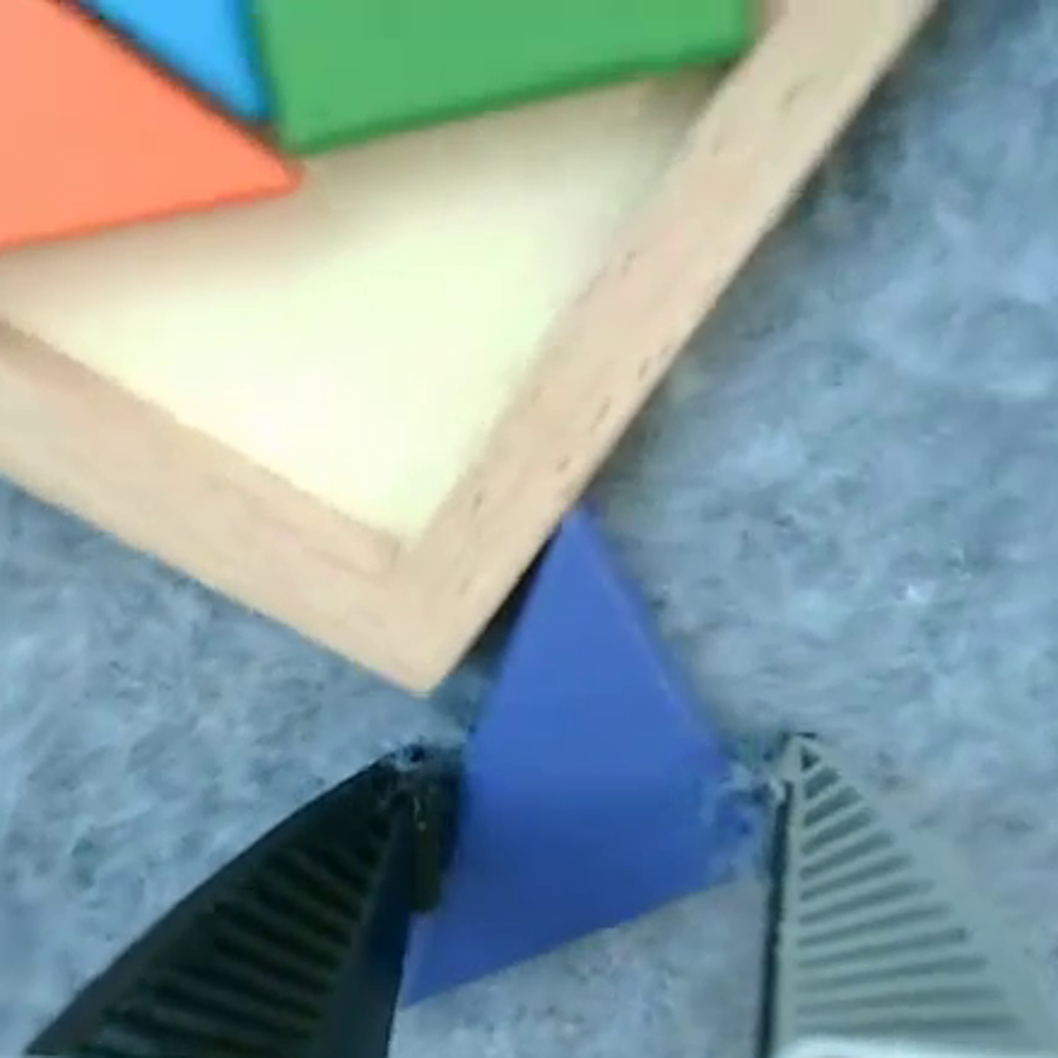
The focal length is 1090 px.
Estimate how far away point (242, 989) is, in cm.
8.7
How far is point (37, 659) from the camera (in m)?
0.115
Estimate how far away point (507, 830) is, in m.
0.119
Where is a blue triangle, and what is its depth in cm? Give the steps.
Position in the image: (596, 765)
Edges: (466, 747), (719, 819)
Size in the image = √((719 − 466)² + (819 − 747)²) = 263 px
True size ≈ 2.8 cm
Distance from the camera = focal length × true size ÷ size in the image = 1090 × 2.8 ÷ 263 = 11.6 cm
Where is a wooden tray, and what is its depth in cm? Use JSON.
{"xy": [338, 398], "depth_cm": 10.1}
